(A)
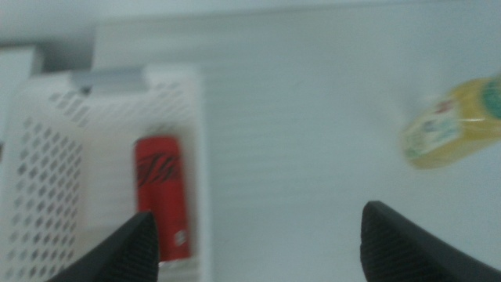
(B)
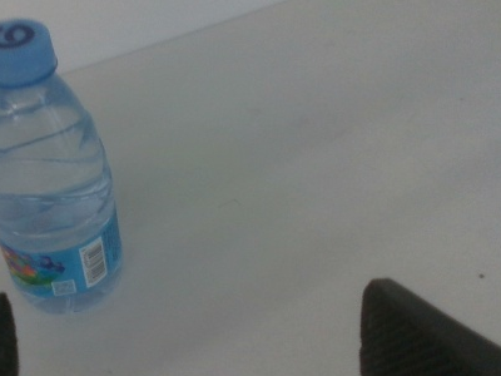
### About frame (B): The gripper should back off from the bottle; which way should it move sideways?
right

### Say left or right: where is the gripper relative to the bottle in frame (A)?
left

